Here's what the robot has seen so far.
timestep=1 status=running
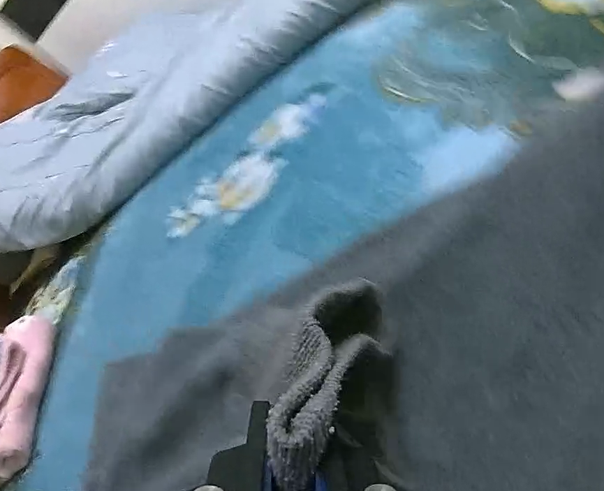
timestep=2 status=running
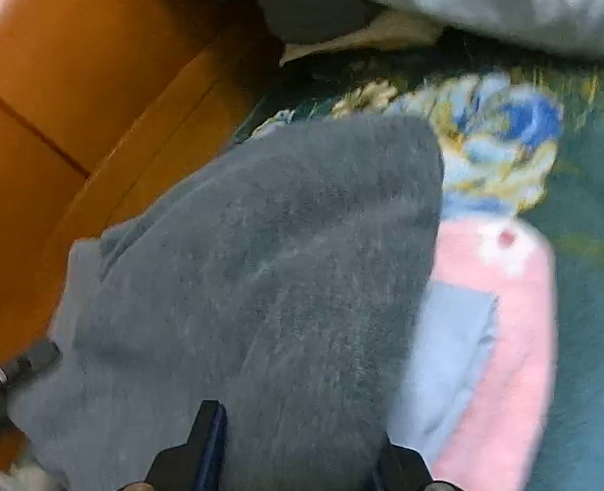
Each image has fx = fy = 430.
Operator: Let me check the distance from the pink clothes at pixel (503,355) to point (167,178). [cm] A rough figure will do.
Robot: 52 cm.
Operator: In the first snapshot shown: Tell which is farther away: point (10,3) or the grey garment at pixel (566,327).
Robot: Point (10,3).
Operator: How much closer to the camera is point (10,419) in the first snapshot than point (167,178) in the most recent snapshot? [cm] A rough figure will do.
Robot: 18 cm.
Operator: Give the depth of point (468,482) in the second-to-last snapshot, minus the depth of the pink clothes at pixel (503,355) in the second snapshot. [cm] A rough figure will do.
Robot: -5 cm.
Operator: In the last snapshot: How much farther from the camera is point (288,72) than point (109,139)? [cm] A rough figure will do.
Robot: 11 cm.
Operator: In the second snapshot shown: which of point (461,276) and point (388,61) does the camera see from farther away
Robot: Point (388,61).
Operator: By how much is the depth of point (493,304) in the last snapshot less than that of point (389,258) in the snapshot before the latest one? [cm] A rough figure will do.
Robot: 3 cm.
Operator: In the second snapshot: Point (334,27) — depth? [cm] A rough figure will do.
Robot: 48 cm.
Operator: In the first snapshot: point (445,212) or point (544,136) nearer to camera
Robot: Point (544,136).
